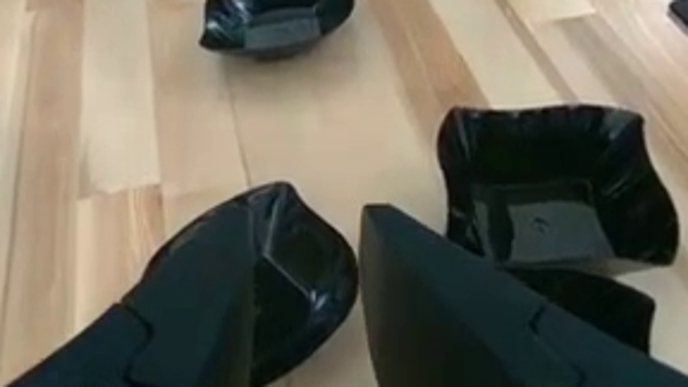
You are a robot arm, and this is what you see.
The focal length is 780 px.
[INFO] lens-to-point at (440,151) distance: 369 millimeters
[INFO] range to the plate @ (306,299): 316 millimeters
[INFO] straight-line distance the plate @ (306,299) to the point at (584,235): 128 millimeters
[INFO] camera range to the point at (629,182): 350 millimeters
[INFO] depth at the point at (144,99): 443 millimeters
[INFO] the point at (584,235) or the point at (151,373) in front: The point at (151,373)
[INFO] camera range to the point at (108,354): 64 millimeters
